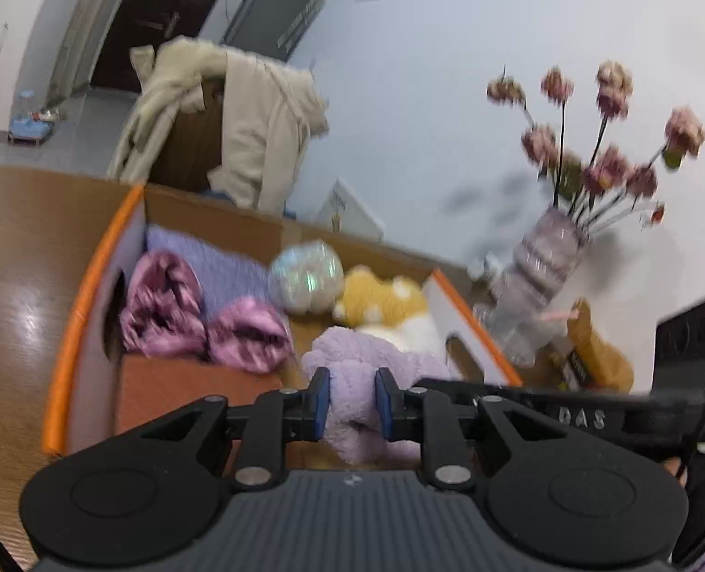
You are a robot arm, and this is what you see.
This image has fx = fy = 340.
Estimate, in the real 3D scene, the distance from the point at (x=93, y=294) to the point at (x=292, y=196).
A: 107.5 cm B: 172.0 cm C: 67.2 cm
B
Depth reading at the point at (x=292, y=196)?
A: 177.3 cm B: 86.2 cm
A
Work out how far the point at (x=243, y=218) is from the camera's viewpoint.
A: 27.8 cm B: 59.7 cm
A
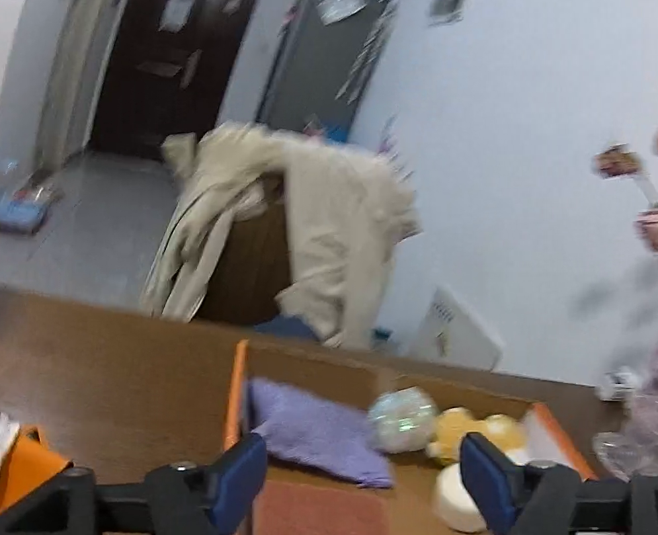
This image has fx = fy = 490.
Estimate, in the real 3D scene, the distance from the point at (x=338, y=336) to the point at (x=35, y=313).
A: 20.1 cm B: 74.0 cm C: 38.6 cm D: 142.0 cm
B
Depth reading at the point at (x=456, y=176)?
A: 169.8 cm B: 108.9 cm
A
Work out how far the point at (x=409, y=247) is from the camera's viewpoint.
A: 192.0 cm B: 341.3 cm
A
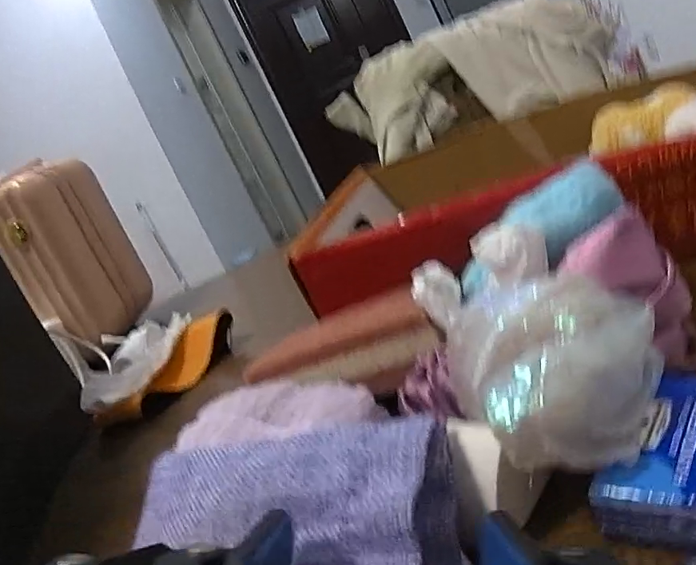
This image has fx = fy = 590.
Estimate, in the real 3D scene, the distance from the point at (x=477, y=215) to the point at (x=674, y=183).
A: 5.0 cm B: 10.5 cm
B
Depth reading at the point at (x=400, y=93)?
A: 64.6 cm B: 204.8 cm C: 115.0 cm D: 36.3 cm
C
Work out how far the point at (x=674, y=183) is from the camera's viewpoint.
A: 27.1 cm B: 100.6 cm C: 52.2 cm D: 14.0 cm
A
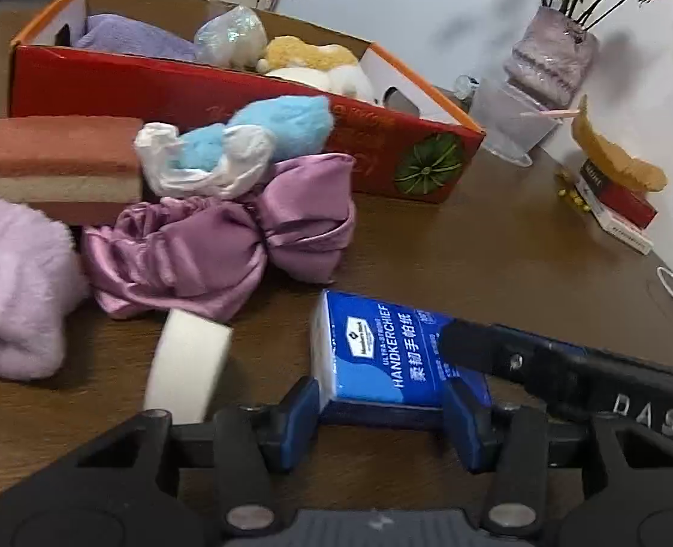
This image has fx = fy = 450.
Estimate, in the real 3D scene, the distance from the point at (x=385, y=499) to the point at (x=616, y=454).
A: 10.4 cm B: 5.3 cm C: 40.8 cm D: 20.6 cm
A
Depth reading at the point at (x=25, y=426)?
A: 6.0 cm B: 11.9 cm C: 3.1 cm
B
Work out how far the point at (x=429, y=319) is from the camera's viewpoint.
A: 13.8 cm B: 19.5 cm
B
